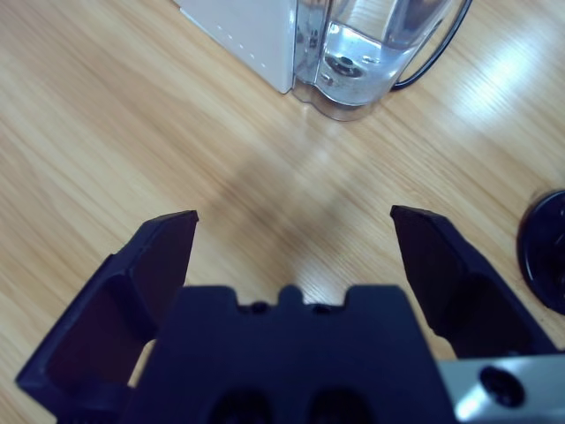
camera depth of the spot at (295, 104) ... 22.6 centimetres.
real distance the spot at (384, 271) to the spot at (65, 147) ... 28.3 centimetres.
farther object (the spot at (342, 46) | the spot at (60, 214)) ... The spot at (60, 214).
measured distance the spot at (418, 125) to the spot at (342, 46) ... 11.0 centimetres.
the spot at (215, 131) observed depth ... 22.1 centimetres.
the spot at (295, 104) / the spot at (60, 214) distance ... 21.3 centimetres.
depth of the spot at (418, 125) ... 22.8 centimetres.
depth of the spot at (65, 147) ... 21.4 centimetres.
